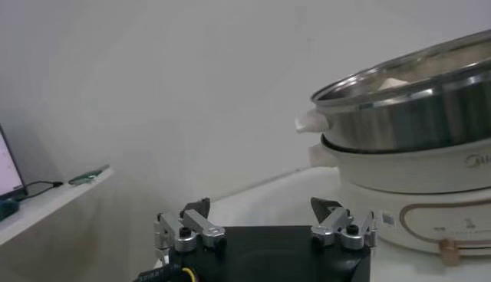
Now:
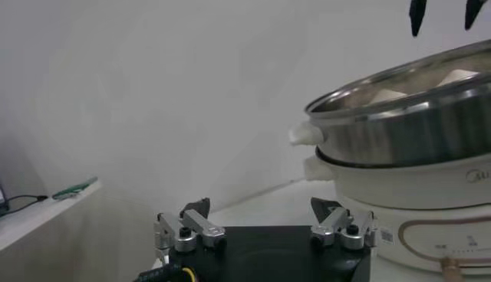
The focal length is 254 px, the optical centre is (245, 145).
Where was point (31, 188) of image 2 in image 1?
[46, 174]
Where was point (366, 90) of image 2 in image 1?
[372, 79]
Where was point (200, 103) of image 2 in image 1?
[208, 92]
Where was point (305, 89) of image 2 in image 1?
[312, 78]
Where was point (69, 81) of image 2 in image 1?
[81, 71]
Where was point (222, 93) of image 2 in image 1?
[229, 82]
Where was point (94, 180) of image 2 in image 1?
[107, 167]
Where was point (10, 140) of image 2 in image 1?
[26, 128]
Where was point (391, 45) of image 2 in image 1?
[400, 34]
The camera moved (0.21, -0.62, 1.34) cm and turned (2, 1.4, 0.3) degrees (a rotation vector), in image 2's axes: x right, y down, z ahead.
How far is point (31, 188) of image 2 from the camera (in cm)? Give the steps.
Match in image 1: (46, 174)
Lens distortion: small
Without the rotation = (46, 174) rotated by (-2, -1.4, -0.3) degrees = (35, 185)
Disparity in x = 35 − 31 = 4 px, too small to triangulate
Depth ≈ 72.4 cm
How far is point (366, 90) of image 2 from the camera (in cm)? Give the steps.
Match in image 1: (372, 79)
Lens distortion: small
Without the rotation = (372, 79) rotated by (-2, -1.4, -0.3) degrees = (363, 88)
Disparity in x = 363 − 366 = -3 px, too small to triangulate
Depth ≈ 47.5 cm
